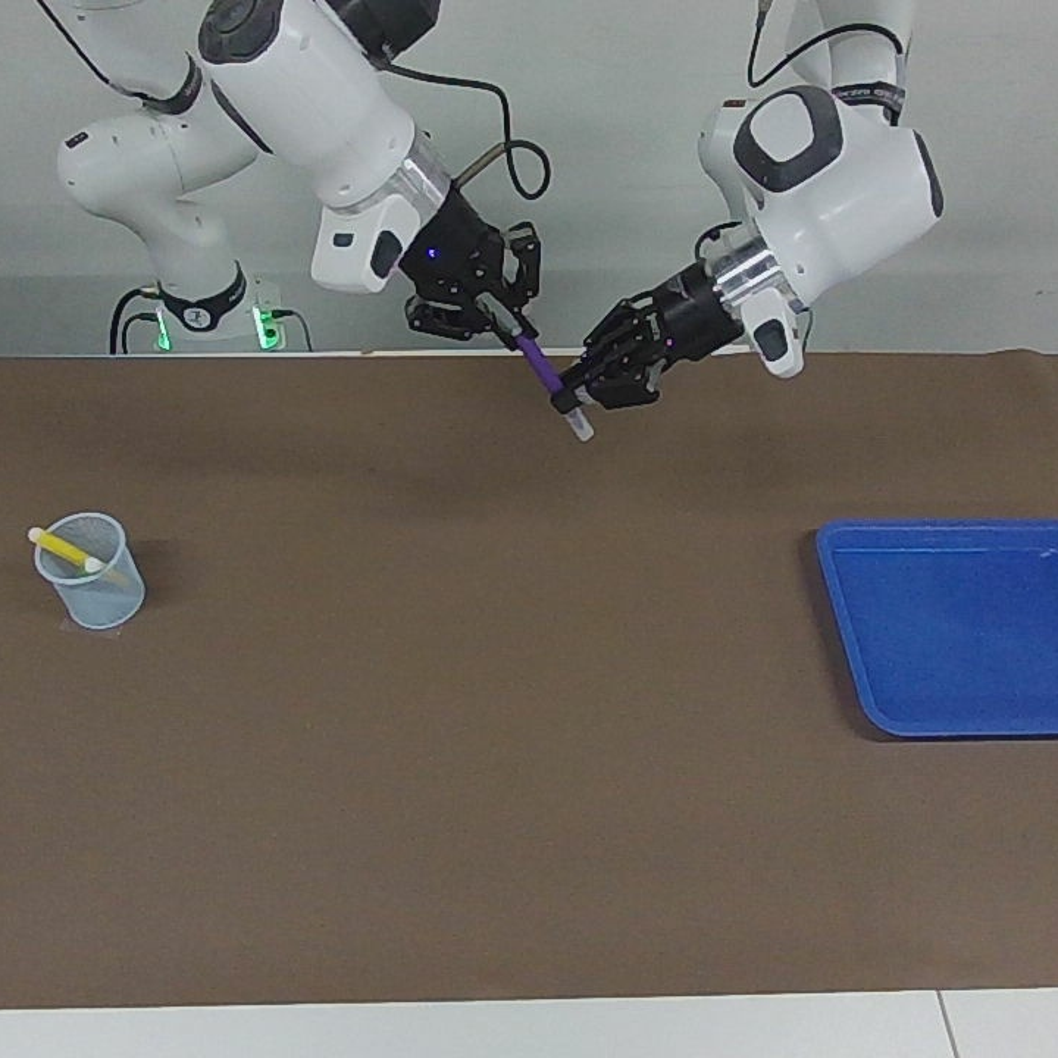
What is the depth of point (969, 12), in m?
1.515
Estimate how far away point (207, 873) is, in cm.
84.4
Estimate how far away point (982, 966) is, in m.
0.805
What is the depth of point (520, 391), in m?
1.206
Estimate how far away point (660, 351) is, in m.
0.767
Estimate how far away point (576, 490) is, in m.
1.112
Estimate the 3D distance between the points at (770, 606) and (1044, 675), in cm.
29.4
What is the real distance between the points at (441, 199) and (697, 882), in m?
0.644
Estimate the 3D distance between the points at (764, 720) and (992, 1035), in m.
0.322
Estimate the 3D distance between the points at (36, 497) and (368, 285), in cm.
65.9
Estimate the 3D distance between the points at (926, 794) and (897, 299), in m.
1.452
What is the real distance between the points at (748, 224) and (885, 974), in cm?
65.8
